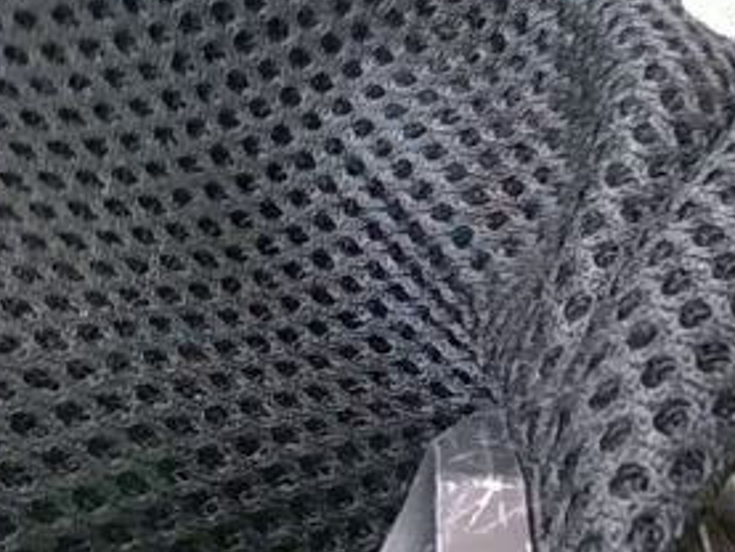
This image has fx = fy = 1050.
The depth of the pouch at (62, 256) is 101 mm.
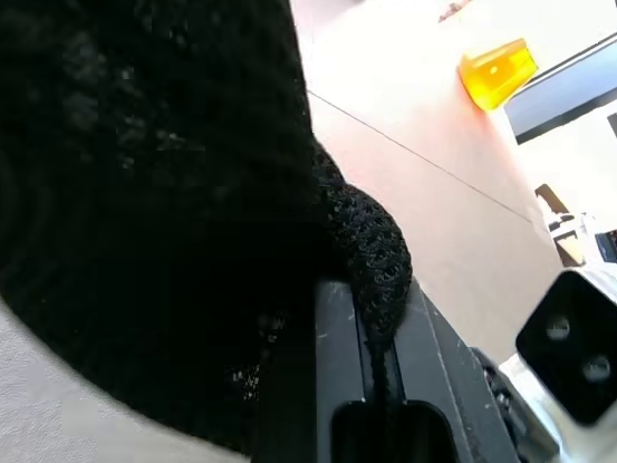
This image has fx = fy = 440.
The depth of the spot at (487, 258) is 426 mm.
